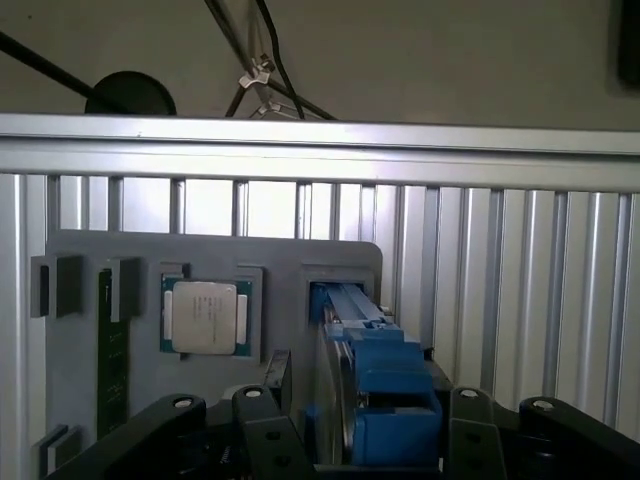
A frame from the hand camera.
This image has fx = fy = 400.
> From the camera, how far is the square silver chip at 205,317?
around 228 mm
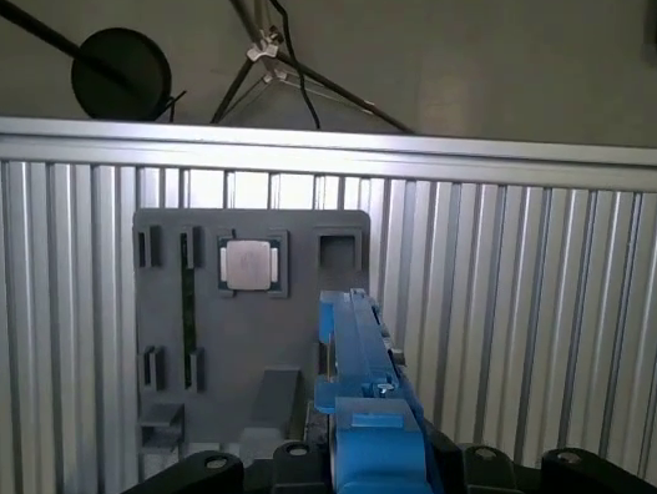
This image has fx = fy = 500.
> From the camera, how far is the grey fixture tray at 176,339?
around 436 mm
